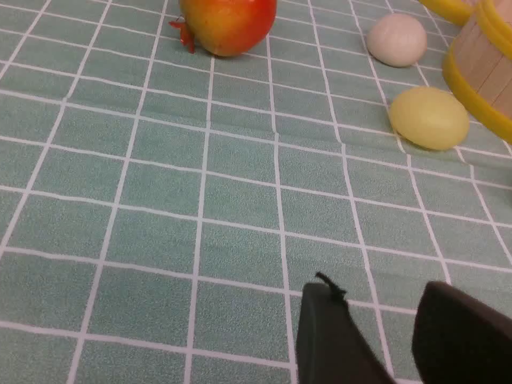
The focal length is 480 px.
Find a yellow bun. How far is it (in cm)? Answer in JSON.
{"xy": [429, 118], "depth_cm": 33.3}
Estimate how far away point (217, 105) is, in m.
0.355
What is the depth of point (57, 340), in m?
0.214
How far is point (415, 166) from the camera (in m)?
0.344
